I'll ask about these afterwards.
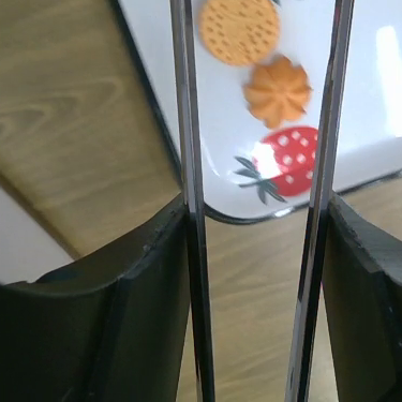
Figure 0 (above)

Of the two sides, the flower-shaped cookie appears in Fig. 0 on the right.
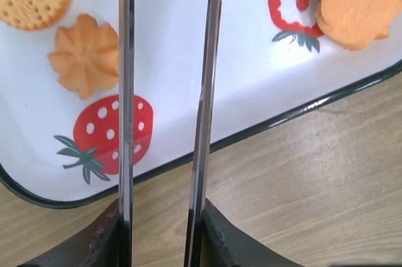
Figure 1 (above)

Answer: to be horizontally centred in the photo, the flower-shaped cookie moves right.
